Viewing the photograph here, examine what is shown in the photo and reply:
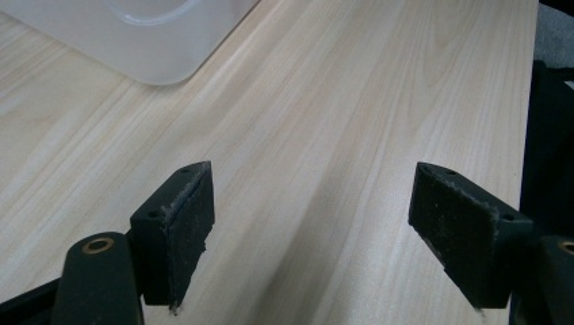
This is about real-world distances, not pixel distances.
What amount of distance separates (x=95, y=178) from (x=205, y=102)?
2.55 inches

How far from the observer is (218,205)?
0.138m

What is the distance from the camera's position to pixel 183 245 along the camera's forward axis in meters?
0.073

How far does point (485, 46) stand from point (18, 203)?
29.7 cm

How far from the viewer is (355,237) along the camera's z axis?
0.140 meters

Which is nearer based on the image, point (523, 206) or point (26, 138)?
point (26, 138)

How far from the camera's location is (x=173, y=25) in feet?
0.391

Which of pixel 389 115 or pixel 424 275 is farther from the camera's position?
pixel 389 115

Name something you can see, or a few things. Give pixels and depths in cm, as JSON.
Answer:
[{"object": "tub", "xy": [145, 41], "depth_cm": 12.2}]

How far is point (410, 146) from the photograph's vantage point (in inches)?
6.60

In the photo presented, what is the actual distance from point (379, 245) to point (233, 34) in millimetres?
151

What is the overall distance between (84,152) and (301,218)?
107 millimetres

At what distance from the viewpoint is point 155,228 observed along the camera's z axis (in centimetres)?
6.5

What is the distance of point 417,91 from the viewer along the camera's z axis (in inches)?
7.36

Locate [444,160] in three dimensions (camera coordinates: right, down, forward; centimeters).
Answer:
(9.1, -0.1, 16.7)

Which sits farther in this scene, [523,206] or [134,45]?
[523,206]

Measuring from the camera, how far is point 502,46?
219mm

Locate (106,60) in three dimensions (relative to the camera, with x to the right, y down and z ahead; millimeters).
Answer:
(-93, -53, 150)
